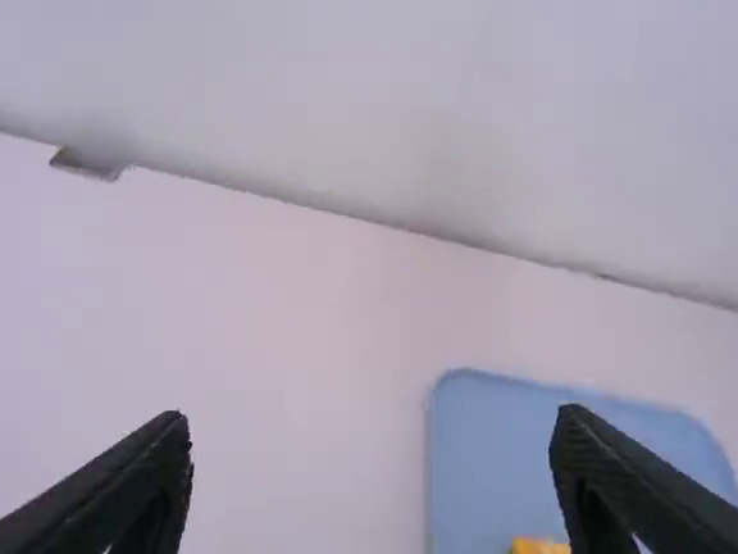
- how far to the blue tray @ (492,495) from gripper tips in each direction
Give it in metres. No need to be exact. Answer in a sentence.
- The move that takes the tool tip to the blue tray, in its own frame, is 0.09 m to the right, 0.25 m down and 0.18 m forward.
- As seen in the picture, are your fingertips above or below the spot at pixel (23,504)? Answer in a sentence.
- In the picture, the fingertips are above the spot at pixel (23,504).
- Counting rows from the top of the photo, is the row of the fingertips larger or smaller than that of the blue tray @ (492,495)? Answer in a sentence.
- The row number is smaller for the fingertips.
